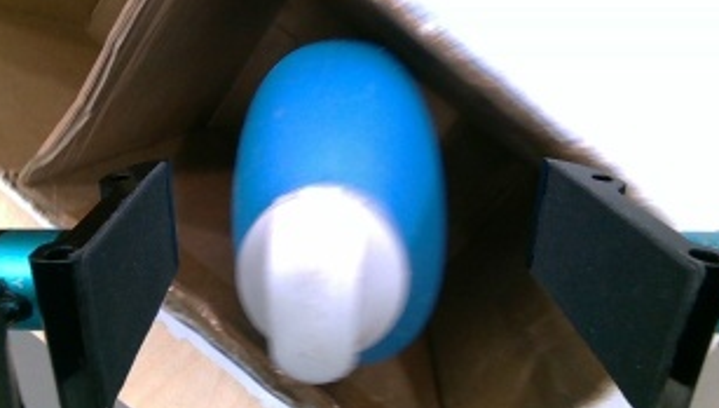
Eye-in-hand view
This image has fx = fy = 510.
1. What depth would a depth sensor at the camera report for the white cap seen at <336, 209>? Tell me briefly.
97mm.
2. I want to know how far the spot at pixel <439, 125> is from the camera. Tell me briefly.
276mm from the camera.
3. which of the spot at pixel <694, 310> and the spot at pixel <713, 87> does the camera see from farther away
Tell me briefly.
the spot at pixel <713, 87>
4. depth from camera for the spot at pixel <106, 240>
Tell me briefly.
69mm or so.
